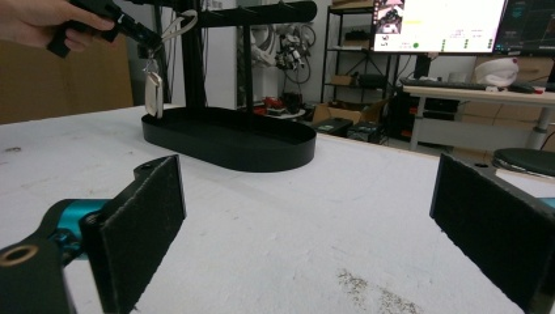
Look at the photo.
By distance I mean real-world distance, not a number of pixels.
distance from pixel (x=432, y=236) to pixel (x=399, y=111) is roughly two hundred sixty centimetres
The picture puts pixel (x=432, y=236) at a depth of twenty-three centimetres.
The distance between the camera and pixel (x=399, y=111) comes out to two hundred fifty-eight centimetres.
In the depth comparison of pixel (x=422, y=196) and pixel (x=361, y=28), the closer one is pixel (x=422, y=196).
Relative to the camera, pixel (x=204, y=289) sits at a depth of seventeen centimetres.
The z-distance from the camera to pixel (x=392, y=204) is twenty-seven centimetres.
